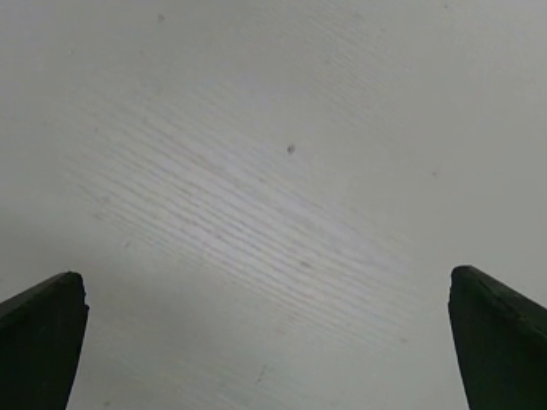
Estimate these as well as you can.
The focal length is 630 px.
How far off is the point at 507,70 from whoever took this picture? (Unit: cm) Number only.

36.7

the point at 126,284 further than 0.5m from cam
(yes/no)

No

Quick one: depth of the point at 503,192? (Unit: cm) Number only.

36.1

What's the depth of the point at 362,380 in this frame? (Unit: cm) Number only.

33.2

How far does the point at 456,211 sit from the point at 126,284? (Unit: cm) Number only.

18.3

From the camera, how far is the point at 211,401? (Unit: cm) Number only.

31.3

